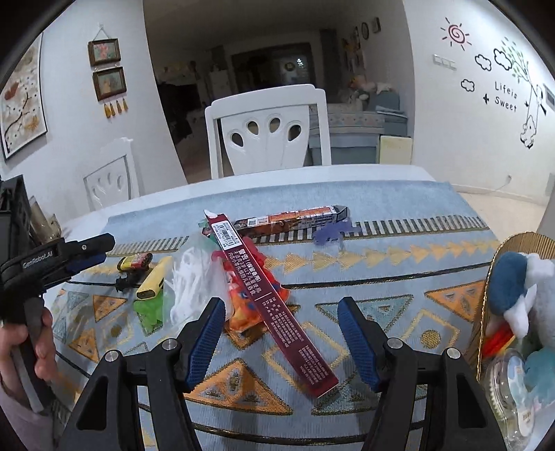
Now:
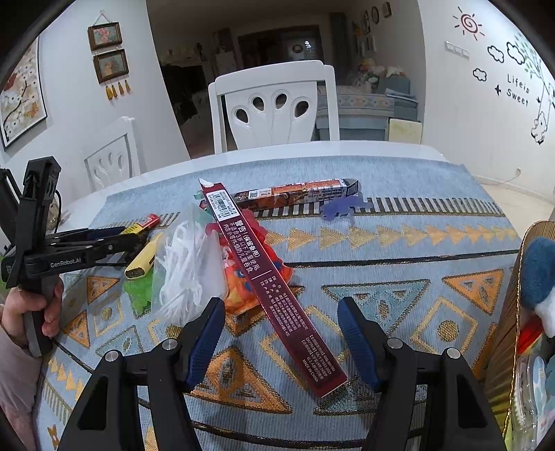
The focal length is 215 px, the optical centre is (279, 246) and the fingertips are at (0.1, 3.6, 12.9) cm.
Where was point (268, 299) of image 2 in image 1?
[269, 316]
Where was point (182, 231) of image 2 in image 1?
[189, 257]
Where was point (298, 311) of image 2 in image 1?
[295, 326]
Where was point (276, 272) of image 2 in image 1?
[275, 293]
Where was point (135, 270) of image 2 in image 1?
[146, 292]
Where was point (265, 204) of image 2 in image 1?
[263, 231]
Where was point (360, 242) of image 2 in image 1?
[349, 264]
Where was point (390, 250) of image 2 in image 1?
[376, 270]
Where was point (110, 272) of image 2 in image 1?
[118, 293]
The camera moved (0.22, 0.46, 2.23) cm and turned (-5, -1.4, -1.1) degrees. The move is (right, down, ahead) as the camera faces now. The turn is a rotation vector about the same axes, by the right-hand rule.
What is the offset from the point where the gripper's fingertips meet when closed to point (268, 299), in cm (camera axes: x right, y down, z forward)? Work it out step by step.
Match in image 1: (269, 316)
Lens distortion: small
Without the rotation = (269, 316) rotated by (5, 1.4, 1.1) degrees = (273, 296)
Shift in x = 273 - 268 = 5 px, too small to triangulate
Estimated depth: about 11.5 cm
Right of the camera = (x - centre x) * depth / focal length = (268 - 279) * 11.5 / 215 = -0.6 cm
Down from the camera = (y - centre y) * depth / focal length = (299 - 246) * 11.5 / 215 = 2.8 cm
From the fingertips = (right, down, depth) - fingertips = (-0.6, 2.8, 11.5) - (0.1, 3.6, 12.9) = (-0.7, -0.8, -1.4) cm
Between the fingers? maybe
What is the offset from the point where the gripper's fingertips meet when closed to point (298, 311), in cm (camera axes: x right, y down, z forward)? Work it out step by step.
Match in image 1: (295, 326)
Lens distortion: small
Without the rotation = (295, 326) rotated by (5, 1.4, 1.1) degrees = (298, 306)
Shift in y = 306 - 311 = -5 px, too small to triangulate
Estimated depth: about 11.1 cm
Right of the camera = (x - centre x) * depth / focal length = (298 - 279) * 11.1 / 215 = 1.0 cm
Down from the camera = (y - centre y) * depth / focal length = (311 - 246) * 11.1 / 215 = 3.4 cm
From the fingertips = (right, down, depth) - fingertips = (1.0, 3.4, 11.1) - (0.1, 3.6, 12.9) = (0.9, -0.2, -1.8) cm
Between the fingers? yes
